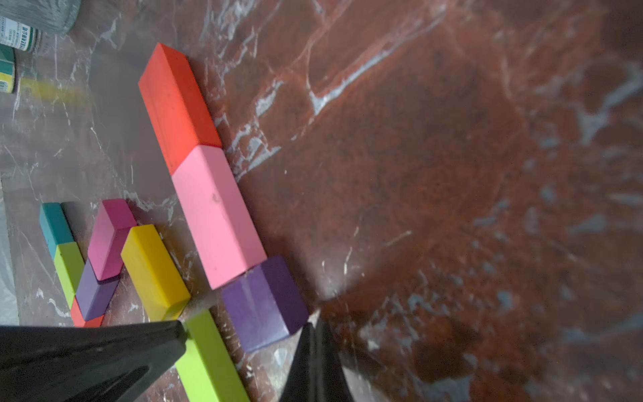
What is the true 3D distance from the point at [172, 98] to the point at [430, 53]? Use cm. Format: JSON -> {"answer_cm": 11.7}
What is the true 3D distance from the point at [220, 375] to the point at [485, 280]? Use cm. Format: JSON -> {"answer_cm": 13.1}
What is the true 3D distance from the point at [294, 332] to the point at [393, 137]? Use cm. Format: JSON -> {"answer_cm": 7.8}
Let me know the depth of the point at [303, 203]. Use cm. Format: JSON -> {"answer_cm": 9.8}
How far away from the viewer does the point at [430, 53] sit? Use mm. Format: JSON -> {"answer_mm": 70}
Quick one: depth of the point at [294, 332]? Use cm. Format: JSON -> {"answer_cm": 9.0}
